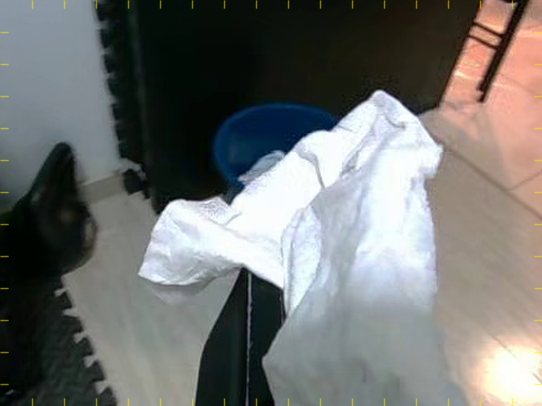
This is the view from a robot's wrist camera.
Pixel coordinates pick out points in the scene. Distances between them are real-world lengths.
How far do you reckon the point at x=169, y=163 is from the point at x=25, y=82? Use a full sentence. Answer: Measured point to point, the point at x=169, y=163 and the point at x=25, y=82 are 318 millimetres apart.
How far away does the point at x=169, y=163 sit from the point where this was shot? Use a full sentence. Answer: The point at x=169, y=163 sits 1027 millimetres from the camera.
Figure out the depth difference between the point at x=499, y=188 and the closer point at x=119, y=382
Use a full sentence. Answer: Along the optical axis, the point at x=499, y=188 lies beyond the point at x=119, y=382 by 453 millimetres.
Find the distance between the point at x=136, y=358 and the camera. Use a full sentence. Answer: The scene depth at the point at x=136, y=358 is 921 millimetres.
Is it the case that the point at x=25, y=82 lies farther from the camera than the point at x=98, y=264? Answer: no
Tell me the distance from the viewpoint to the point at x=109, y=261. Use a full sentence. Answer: The point at x=109, y=261 appears at a camera distance of 1052 millimetres.
